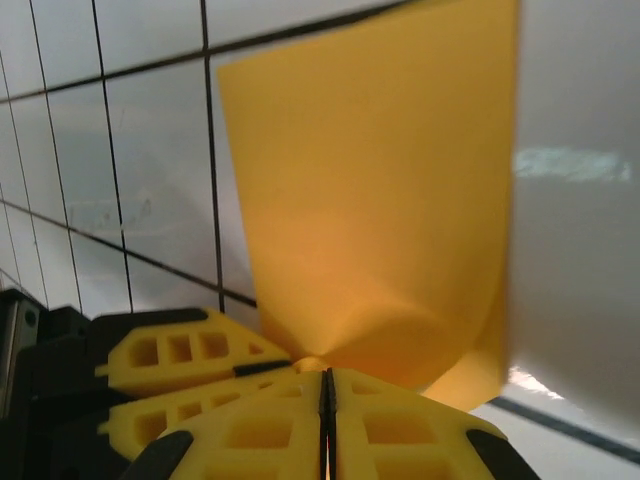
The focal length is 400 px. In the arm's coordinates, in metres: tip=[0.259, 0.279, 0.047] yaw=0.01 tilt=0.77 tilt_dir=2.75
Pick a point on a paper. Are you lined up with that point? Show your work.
Paper: at (370, 200)
Spot straight below the gripper: (405, 340)
Error right in the image ≈ -0.012 m
Error up in the image ≈ 0.042 m
Image right, in the arm's axes = (cos(yaw), sin(yaw)) = (cos(0.01), sin(0.01)) = (1.000, 0.010)
Image up, in the arm's axes = (-sin(yaw), cos(yaw)) = (-0.010, 1.000)
Move = error right × image right + error up × image up = -0.012 × (1.000, 0.010) + 0.042 × (-0.010, 1.000) = (-0.012, 0.042) m
Target = tip + move = (0.259, 0.279) + (-0.012, 0.042) = (0.247, 0.321) m
Distance to move = √((-0.012)² + 0.042²) = 0.044 m
Lined up (within 0.02 m)? 0.044 ≥ 0.02, so no
